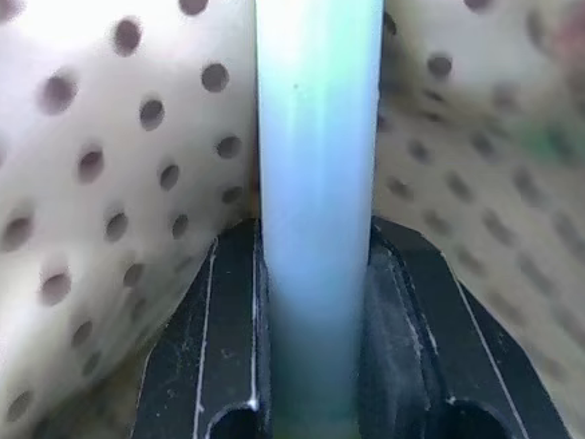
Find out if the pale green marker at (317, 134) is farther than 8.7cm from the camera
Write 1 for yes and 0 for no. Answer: 0
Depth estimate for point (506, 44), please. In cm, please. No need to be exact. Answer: About 7cm.
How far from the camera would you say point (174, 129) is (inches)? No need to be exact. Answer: About 3in.
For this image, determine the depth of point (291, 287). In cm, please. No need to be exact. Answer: That's 8cm.
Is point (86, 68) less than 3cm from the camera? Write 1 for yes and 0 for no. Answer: 0
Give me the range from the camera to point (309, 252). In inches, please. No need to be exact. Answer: 3in from the camera.
